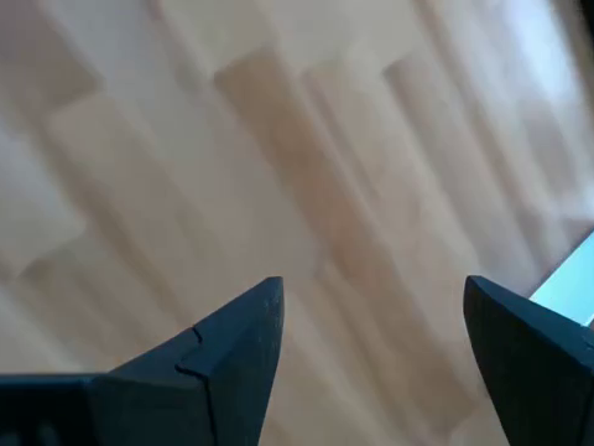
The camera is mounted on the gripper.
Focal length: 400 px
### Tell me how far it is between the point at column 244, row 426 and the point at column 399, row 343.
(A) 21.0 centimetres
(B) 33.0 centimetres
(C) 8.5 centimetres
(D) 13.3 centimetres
A

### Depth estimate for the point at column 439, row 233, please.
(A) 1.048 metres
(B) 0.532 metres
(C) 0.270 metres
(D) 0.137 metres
C

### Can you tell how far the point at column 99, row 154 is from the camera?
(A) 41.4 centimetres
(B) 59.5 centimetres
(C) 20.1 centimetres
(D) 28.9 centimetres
C

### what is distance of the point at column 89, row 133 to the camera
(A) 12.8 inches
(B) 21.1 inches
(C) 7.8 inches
C

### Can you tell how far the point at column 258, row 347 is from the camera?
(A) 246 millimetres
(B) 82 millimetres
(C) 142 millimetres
B

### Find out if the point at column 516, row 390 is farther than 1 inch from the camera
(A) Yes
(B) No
A

